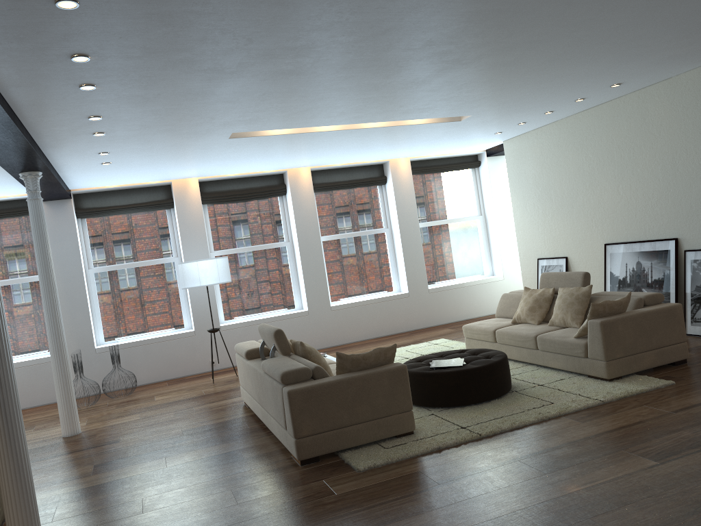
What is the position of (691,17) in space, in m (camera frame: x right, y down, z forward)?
(2.71, -1.95, 4.82)

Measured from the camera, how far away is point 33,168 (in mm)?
6400

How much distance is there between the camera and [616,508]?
3225 mm

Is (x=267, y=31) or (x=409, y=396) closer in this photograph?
(x=267, y=31)

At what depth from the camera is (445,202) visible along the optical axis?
37.2 feet

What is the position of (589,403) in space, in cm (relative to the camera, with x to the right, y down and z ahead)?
(196, 115, 498)

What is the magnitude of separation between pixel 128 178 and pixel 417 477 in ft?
20.4

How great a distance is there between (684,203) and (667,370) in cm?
237

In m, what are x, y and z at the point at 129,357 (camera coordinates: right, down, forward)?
(-3.31, 1.42, 9.07)

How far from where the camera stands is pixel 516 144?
9.90 m

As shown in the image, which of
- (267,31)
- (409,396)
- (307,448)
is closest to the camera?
(267,31)

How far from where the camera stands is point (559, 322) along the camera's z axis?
262 inches

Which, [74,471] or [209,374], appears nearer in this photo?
[74,471]

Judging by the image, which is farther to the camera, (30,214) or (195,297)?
(195,297)

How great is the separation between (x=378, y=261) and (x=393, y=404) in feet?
20.1

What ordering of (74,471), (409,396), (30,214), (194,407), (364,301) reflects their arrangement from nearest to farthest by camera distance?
(409,396)
(74,471)
(30,214)
(194,407)
(364,301)

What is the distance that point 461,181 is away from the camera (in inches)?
452

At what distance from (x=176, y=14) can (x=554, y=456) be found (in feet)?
11.8

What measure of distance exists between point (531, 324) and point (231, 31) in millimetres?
4909

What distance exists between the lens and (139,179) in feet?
28.4

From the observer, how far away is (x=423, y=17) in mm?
3970

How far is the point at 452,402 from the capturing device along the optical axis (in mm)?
5448

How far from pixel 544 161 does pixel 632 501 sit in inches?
268
